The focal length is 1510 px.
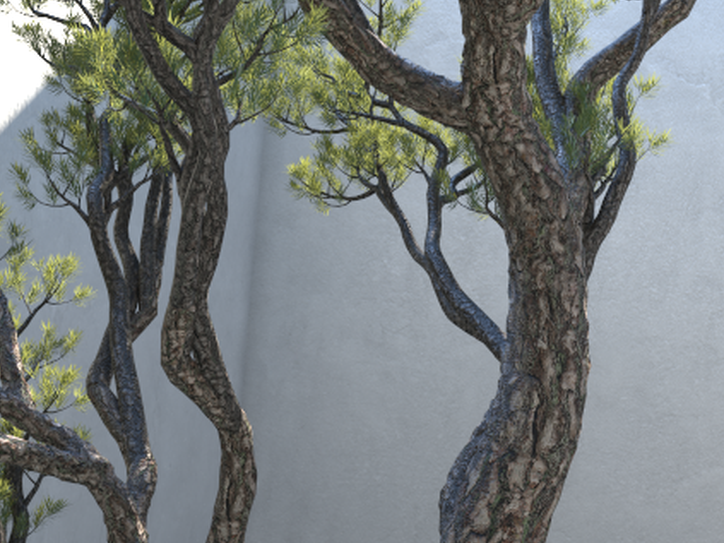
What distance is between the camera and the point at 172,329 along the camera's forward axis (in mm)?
2021

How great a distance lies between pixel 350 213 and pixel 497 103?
3193 mm

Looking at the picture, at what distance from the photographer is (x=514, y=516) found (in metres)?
2.13

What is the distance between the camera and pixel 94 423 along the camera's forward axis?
14.9ft

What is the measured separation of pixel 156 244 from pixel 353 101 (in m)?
0.59

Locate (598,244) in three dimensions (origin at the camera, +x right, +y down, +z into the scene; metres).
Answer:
(0.37, -0.04, 2.37)

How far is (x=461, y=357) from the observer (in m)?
5.26

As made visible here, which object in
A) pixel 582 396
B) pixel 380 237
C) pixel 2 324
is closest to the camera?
pixel 582 396

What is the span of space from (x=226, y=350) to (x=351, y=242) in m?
0.57

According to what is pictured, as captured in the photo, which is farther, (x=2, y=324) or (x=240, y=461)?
(x=2, y=324)

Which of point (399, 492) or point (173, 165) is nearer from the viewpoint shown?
point (173, 165)

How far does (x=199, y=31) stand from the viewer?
1.88m

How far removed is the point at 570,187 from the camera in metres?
2.35

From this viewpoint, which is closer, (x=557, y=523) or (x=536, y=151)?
(x=536, y=151)

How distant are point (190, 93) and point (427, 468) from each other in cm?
348

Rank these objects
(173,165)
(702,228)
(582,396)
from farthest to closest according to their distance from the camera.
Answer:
(702,228) > (582,396) > (173,165)

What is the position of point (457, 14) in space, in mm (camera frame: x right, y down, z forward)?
(338, -906, 5347)

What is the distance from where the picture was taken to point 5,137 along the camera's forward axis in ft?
13.2

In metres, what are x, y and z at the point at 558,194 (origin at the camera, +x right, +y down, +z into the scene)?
(0.30, -0.12, 2.26)

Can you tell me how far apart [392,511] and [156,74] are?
360 centimetres

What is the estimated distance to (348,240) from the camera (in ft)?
17.8

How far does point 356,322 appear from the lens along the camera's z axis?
17.7 feet

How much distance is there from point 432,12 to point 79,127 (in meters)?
2.67
